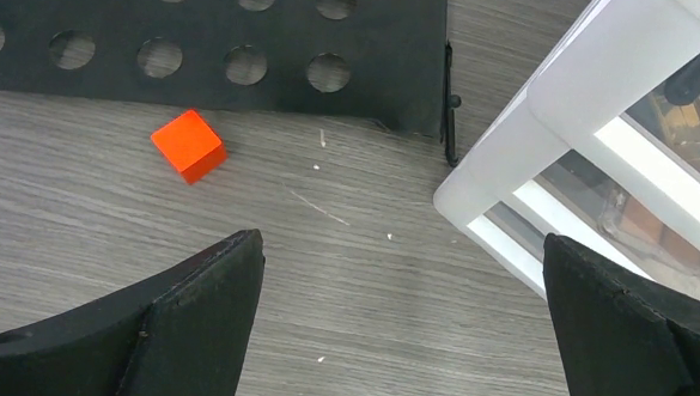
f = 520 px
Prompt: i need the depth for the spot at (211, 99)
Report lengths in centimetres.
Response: 26.9 centimetres.

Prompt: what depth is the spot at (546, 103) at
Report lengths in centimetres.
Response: 15.9 centimetres.

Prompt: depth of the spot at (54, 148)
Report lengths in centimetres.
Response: 28.0 centimetres.

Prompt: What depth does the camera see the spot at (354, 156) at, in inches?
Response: 11.6 inches.

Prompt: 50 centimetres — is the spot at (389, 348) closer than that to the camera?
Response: Yes.

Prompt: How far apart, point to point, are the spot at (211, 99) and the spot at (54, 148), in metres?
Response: 0.084 metres.

